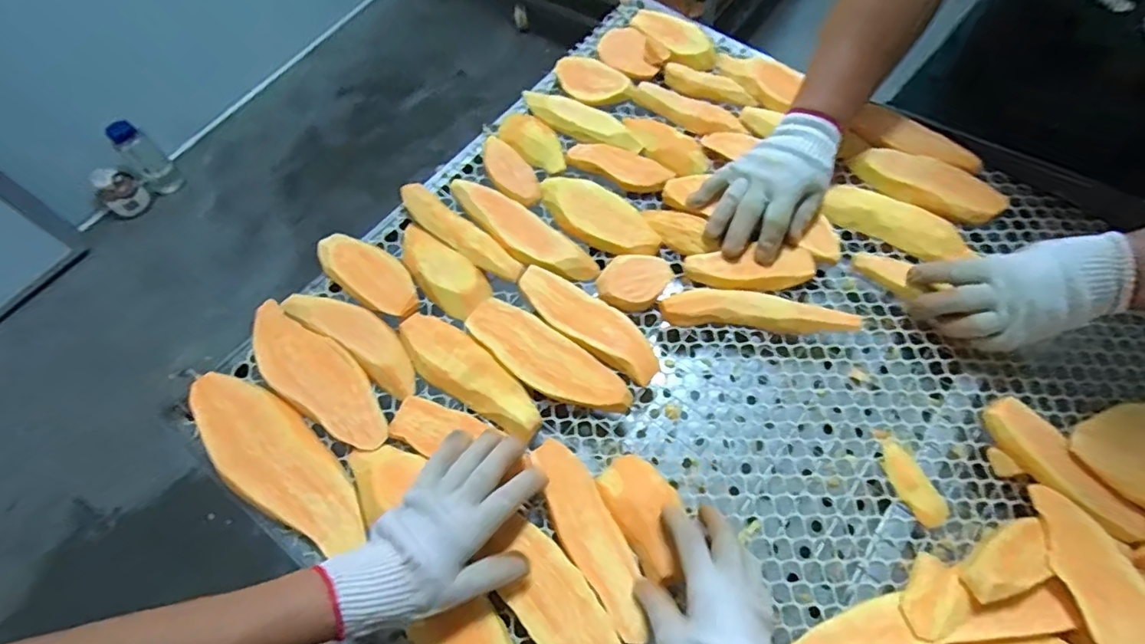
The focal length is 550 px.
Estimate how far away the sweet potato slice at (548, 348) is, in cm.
54.6
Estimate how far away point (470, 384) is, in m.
0.53
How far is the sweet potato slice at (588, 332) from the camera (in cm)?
56.8
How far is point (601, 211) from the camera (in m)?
0.62
